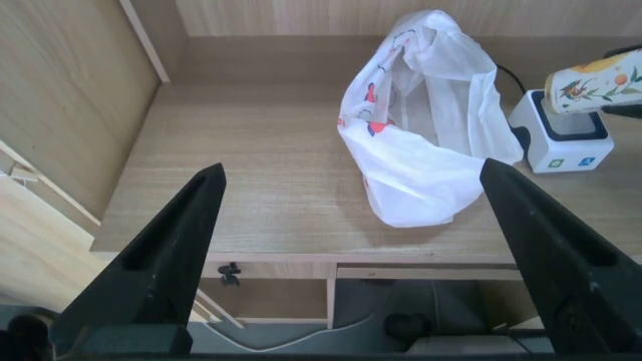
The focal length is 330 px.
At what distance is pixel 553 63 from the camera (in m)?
0.631

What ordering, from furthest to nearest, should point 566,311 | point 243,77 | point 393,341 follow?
point 393,341, point 243,77, point 566,311

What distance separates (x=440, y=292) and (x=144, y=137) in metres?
0.973

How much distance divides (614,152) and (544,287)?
57.9 cm

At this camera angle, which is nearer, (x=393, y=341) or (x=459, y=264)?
(x=459, y=264)

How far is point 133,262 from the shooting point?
86 millimetres

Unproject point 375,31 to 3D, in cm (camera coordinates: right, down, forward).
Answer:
(11.3, -31.8, 67.0)

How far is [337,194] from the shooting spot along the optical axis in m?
0.472

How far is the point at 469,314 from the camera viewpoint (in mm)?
1057

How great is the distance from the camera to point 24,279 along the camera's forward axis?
71.4cm

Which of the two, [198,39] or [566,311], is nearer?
[566,311]

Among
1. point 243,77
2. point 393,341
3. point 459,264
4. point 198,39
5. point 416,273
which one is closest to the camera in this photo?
point 459,264

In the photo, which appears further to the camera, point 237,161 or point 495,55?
point 495,55

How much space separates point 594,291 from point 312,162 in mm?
437

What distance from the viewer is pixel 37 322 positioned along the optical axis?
3.597 feet

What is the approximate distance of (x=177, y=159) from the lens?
1.659 ft

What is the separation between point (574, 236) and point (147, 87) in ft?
2.088

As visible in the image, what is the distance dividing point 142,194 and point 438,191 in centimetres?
39.8

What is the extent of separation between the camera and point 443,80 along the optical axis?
0.543 metres

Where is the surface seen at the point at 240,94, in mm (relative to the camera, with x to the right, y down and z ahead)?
(-139, -166, 584)

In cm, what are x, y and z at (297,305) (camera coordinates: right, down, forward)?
(-6.4, 33.2, 96.6)

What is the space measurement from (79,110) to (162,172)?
12.8cm

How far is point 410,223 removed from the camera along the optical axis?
0.399 metres
